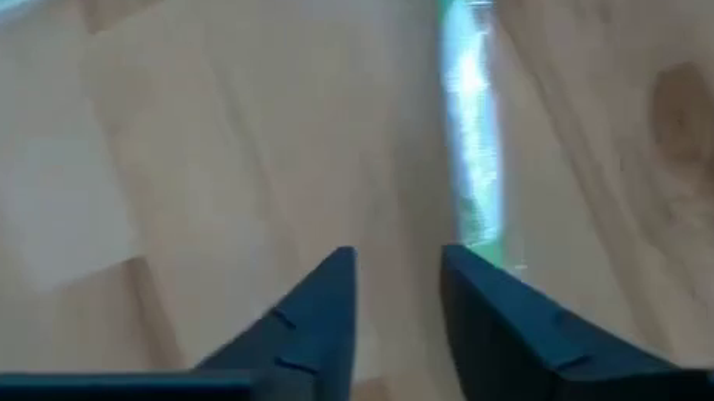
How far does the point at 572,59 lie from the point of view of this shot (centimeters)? 13.0 centimetres.
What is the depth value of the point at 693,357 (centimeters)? 13.1 centimetres.
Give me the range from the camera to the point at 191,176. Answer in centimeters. 15.1 centimetres.
